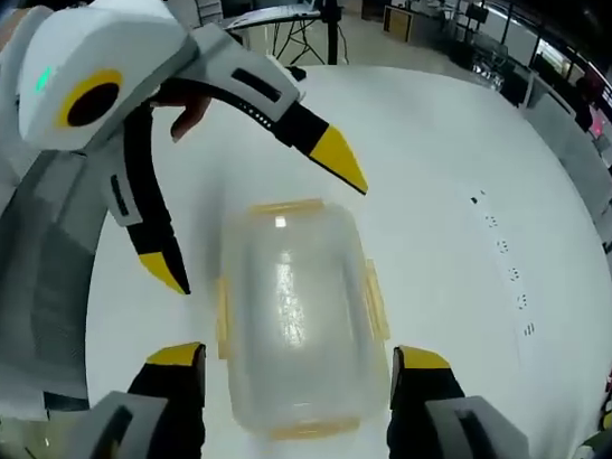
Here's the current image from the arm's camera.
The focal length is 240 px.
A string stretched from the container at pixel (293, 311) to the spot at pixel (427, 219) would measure 0.201 m.
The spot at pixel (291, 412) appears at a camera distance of 0.172 m.
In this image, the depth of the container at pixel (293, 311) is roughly 0.224 m.
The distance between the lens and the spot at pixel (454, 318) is 0.212 m.
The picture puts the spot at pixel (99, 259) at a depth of 0.251 m.
